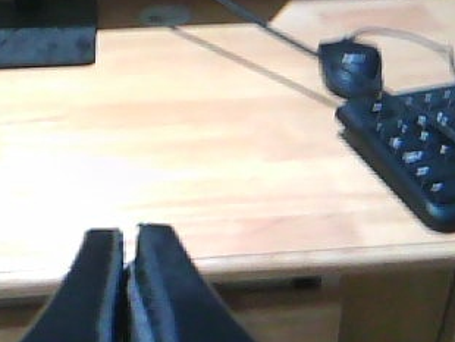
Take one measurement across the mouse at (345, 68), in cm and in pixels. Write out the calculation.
Actual size: about 5.7 cm
Endpoints: (321, 72), (381, 64)
Apparent size = sqrt((381 - 321)^2 + (72 - 64)^2) = 61 px
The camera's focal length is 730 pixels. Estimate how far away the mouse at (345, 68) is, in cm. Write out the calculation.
Depth = focal length * actual size / apparent size = 730 * 5.7 / 61 = 68.2 cm
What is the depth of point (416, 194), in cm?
56.6
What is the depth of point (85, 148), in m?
0.677
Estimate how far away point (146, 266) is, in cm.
10.8
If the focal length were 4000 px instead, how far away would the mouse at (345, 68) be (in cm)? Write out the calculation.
Depth = focal length * actual size / apparent size = 4000 * 5.7 / 61 = 373.8 cm
